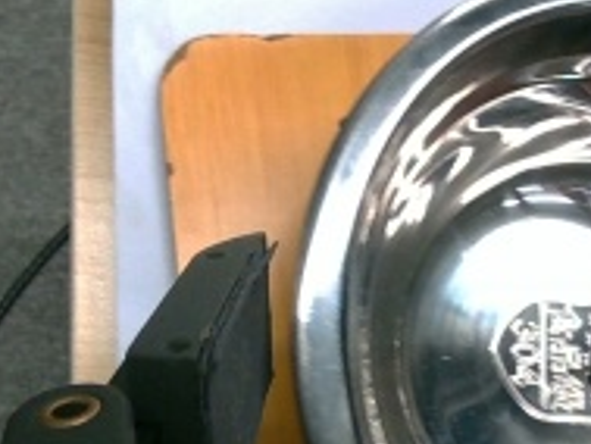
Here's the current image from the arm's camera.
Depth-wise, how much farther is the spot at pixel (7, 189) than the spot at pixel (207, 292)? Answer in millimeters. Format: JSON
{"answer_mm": 748}
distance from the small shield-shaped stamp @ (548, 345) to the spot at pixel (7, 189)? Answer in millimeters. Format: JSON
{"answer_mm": 790}
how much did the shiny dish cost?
can't tell from the photo
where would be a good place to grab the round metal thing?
by its rim, on the left side
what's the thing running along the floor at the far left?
a black cable
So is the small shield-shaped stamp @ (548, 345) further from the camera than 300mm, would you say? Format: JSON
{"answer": false}
